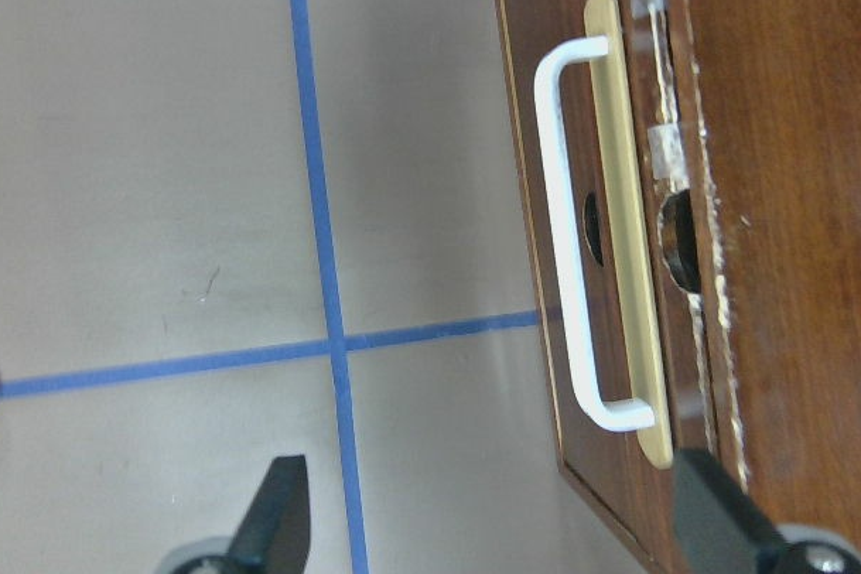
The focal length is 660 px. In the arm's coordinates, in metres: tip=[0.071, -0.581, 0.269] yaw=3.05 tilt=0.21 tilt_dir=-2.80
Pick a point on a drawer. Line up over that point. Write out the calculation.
Drawer: at (525, 65)
Spot straight below the gripper: (381, 317)
Gap right in the image: about 0.085 m
Gap up in the image: about 0.153 m
Image right, in the arm's axes = (cos(yaw), sin(yaw)) = (cos(3.05), sin(3.05)) = (-0.996, 0.091)
Image up, in the arm's axes = (-sin(yaw), cos(yaw)) = (-0.091, -0.996)
Move = gap right * image right + gap up * image up = 0.085 * (-0.996, 0.091) + 0.153 * (-0.091, -0.996) = (-0.099, -0.145) m
Goal = tip + move = (0.071, -0.581) + (-0.099, -0.145) = (-0.028, -0.726) m
Distance to move = sqrt((-0.099)^2 + (-0.145)^2) = 0.176 m
Already lined up (within 0.02 m)? 0.176 >= 0.02, so no
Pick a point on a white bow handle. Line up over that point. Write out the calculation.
White bow handle: at (563, 250)
Spot straight below the gripper: (381, 317)
Gap right in the image: about 0.064 m
Gap up in the image: about 0.048 m
Image right, in the arm's axes = (cos(yaw), sin(yaw)) = (cos(3.05), sin(3.05)) = (-0.996, 0.091)
Image up, in the arm's axes = (-sin(yaw), cos(yaw)) = (-0.091, -0.996)
Move = gap right * image right + gap up * image up = 0.064 * (-0.996, 0.091) + 0.048 * (-0.091, -0.996) = (-0.068, -0.042) m
Goal = tip + move = (0.071, -0.581) + (-0.068, -0.042) = (0.003, -0.623) m
Distance to move = sqrt((-0.068)^2 + (-0.042)^2) = 0.080 m
Already lined up (within 0.02 m)? 0.080 >= 0.02, so no
